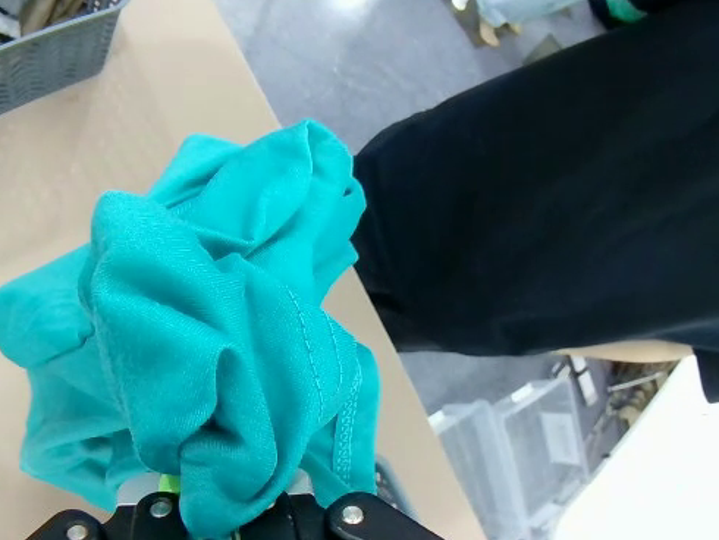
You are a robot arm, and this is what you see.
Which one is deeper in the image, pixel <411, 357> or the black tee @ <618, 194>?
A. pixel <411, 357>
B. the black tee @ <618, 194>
A. pixel <411, 357>
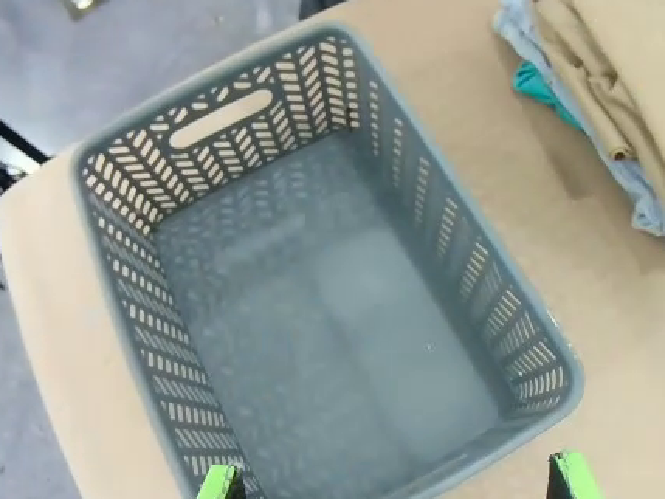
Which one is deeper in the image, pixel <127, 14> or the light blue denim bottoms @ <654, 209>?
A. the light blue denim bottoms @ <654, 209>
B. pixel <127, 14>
B. pixel <127, 14>
